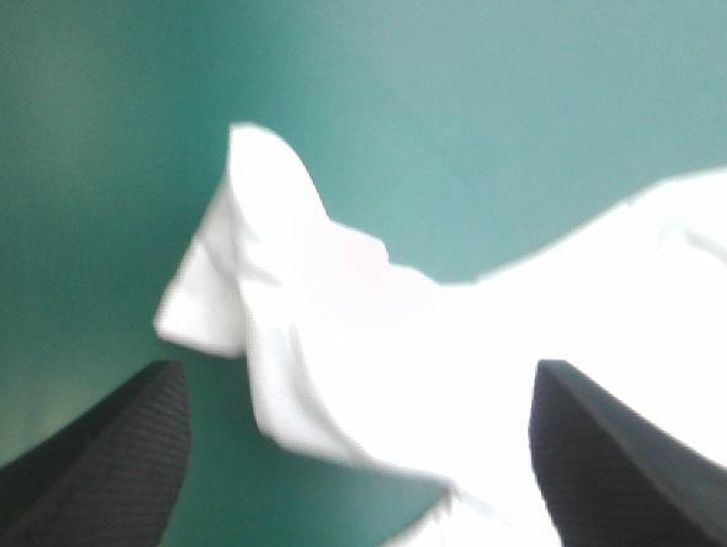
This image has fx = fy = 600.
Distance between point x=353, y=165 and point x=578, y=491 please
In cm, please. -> 22.8 cm.
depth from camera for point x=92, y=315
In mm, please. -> 290 mm.
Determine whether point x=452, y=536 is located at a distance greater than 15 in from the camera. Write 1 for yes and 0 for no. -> 0
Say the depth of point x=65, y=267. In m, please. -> 0.292 m.
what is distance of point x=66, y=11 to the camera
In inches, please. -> 12.2 in.
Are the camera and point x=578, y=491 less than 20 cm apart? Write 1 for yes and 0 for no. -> 1
